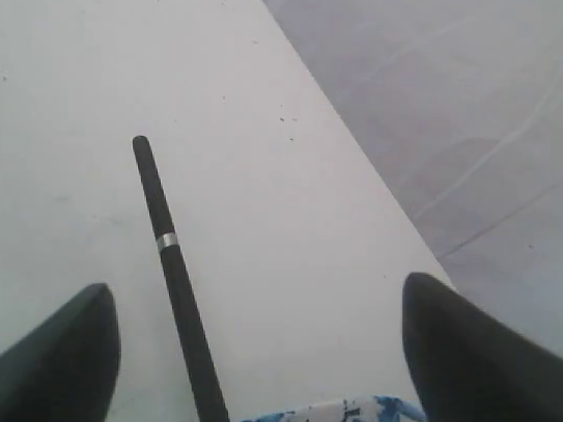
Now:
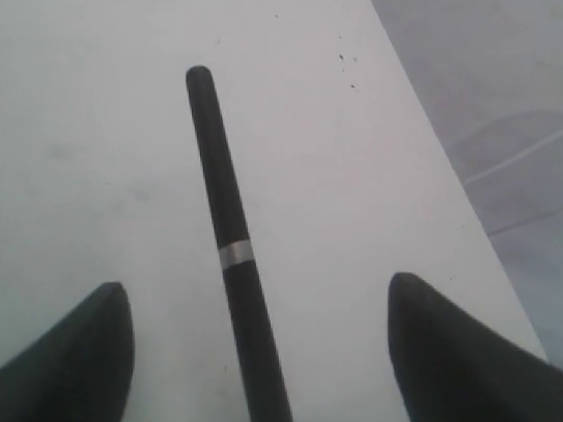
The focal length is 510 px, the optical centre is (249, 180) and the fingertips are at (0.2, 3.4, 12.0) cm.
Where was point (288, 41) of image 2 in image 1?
[233, 112]
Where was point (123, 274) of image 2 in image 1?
[108, 278]
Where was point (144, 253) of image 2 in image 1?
[123, 265]
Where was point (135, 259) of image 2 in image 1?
[116, 269]
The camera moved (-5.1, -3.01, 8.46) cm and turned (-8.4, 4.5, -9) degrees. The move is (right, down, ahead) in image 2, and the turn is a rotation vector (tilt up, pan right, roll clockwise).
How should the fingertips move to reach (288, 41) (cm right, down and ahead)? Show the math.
Match in image 1: (233, 112)
Lens distortion: small
Without the rotation = (233, 112) rotated by (8.4, -4.5, 9) degrees = (209, 29)
Parallax in x = 209 - 288 = -79 px
Pixels from centre = 209 - 249 = -40 px
Depth = (focal length · move right - pixels from centre · move ahead) / parallax = (510 · (-5.1) - (-40) · 8.46) / (-79) = (-2601 - (-338.4)) / (-79) = -2262.6 / (-79) = 28.6 cm
Right of the camera = (x - centre x) · depth / focal length = (288 - 249) · 28.6 / 510 = 2.2 cm
Down from the camera = (y - centre y) · depth / focal length = (41 - 180) · 28.6 / 510 = -7.8 cm
From the fingertips = (right, down, depth) - fingertips = (2.2, -7.8, 28.6) - (0.2, 3.4, 12.0) = (2.0, -11.2, 16.6) cm
Would closing now pinch that exact spot? no
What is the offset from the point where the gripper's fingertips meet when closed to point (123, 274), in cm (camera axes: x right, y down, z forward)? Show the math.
Match in image 1: (108, 278)
Lens distortion: small
Without the rotation = (108, 278) rotated by (8.4, -4.5, 9) degrees = (58, 177)
Parallax in y = 177 - 274 = -97 px
Pixels from centre = 177 - 180 = -3 px
Depth = (focal length · move down - pixels from centre · move ahead) / parallax = (510 · (-3.01) - (-3) · 8.46) / (-97) = (-1535.1 - (-25.38)) / (-97) = -1509.72 / (-97) = 15.6 cm
Right of the camera = (x - centre x) · depth / focal length = (123 - 249) · 15.6 / 510 = -3.9 cm
Down from the camera = (y - centre y) · depth / focal length = (274 - 180) · 15.6 / 510 = 2.9 cm
From the fingertips = (right, down, depth) - fingertips = (-3.9, 2.9, 15.6) - (0.2, 3.4, 12.0) = (-4.1, -0.5, 3.6) cm
Would closing now pinch that exact spot? no
